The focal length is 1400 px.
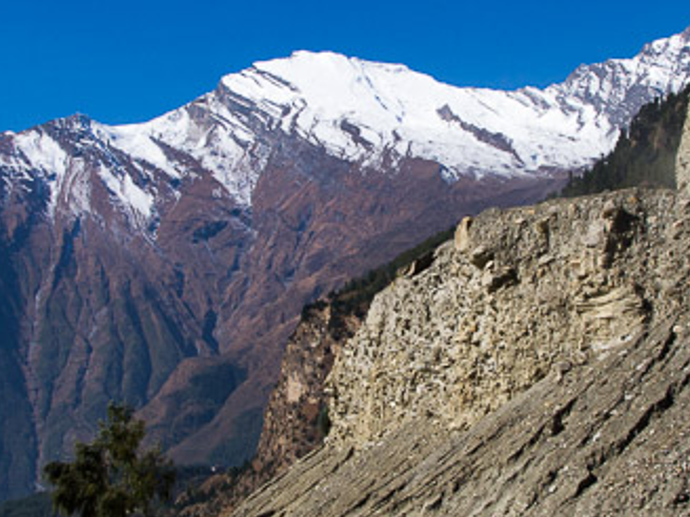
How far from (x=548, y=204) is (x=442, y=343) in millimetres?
4924

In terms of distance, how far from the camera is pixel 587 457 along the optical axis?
29.0 m

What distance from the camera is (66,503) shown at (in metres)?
45.0

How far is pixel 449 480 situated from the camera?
106 ft

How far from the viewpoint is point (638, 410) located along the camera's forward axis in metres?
29.4

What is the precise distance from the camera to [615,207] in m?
34.5

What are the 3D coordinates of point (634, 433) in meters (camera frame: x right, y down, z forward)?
(5.98, 3.64, 29.00)

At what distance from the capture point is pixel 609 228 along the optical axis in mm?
34006

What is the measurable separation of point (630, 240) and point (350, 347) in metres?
13.4

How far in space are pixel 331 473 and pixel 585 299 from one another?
11309mm

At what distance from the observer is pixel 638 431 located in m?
29.0

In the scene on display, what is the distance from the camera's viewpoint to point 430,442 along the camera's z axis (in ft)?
123

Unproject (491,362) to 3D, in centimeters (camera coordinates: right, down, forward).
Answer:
(383, 273, 3667)

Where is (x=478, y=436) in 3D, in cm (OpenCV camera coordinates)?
(321, 428, 3364)

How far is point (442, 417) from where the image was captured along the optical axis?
125 feet

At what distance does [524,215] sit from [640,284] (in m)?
5.10
